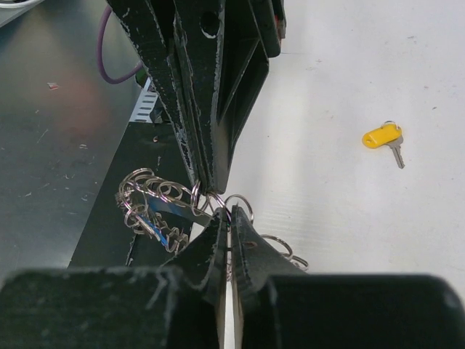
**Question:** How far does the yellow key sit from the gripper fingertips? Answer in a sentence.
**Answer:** The distance from the fingertips to the yellow key is 30.4 cm.

